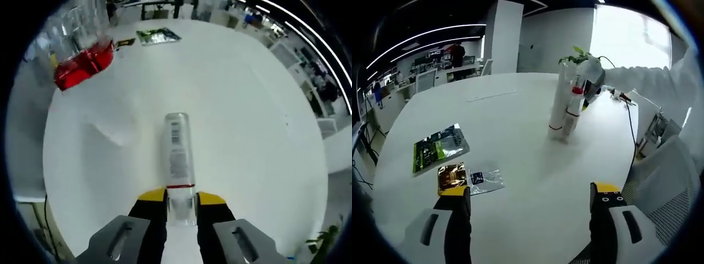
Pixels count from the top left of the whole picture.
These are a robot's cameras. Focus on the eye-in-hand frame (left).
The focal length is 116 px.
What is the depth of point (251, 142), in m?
0.19
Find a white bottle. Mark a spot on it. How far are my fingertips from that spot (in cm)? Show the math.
Where the fingertips would meet: pixel (192, 184), depth ~ 12.8 cm
White bottle: pixel (178, 154), depth ~ 11.0 cm
Ahead = object depth - fingertip depth = 11.0 - 12.8 = -1.8 cm
Right of the fingertips ~ -1.6 cm
Down from the fingertips ~ -3.9 cm
Straight-line distance = sqrt(ahead**2 + right**2 + down**2) = sqrt((-1.8)**2 + (-1.6)**2 + (-3.9)**2) = 4.6 cm
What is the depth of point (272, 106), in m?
0.24
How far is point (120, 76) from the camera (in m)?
0.19
